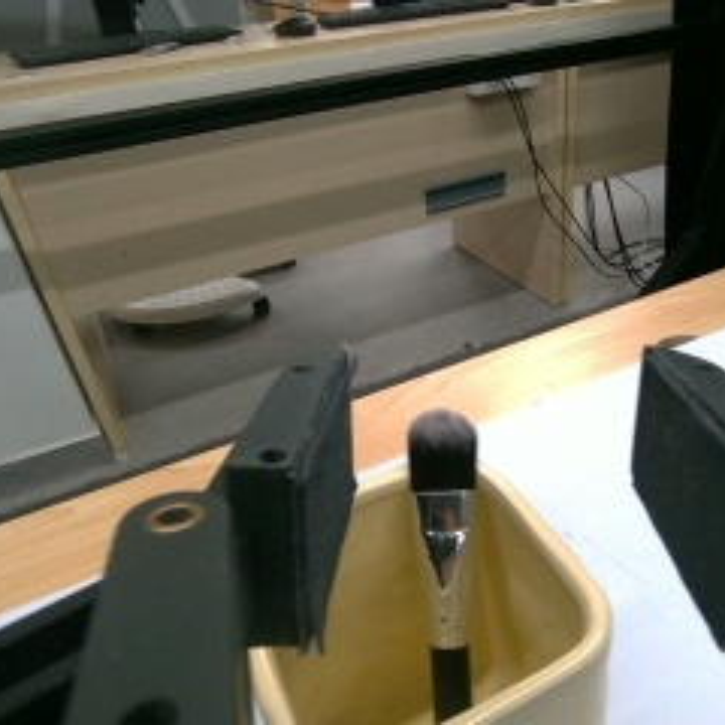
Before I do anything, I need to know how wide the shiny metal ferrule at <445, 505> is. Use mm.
14mm
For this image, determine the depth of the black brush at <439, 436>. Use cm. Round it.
19cm
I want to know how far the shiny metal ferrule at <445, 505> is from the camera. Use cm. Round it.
19cm
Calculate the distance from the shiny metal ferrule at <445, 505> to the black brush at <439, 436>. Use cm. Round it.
2cm
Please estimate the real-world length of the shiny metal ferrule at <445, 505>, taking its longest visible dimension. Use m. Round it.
0.05m
